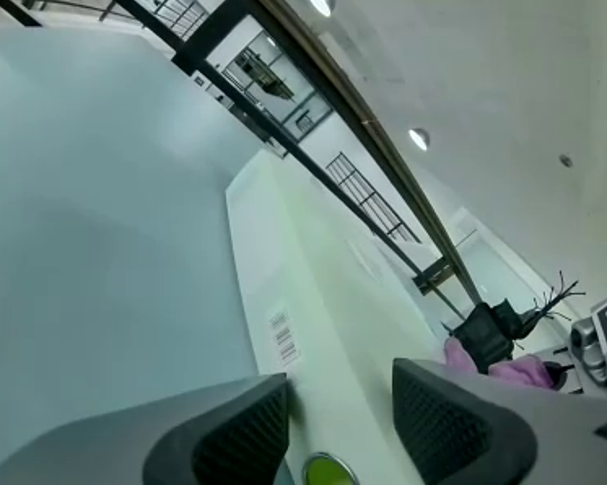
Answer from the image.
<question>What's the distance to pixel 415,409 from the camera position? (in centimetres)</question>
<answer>About 8.3 centimetres</answer>
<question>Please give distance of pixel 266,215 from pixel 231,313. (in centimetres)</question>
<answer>About 6.7 centimetres</answer>
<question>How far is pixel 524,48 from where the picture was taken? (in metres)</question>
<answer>About 1.561 metres</answer>
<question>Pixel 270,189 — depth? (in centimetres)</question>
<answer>About 17.4 centimetres</answer>
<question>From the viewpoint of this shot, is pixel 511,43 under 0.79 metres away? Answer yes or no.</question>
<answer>No</answer>
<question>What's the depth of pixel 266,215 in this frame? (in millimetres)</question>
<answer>About 165 millimetres</answer>
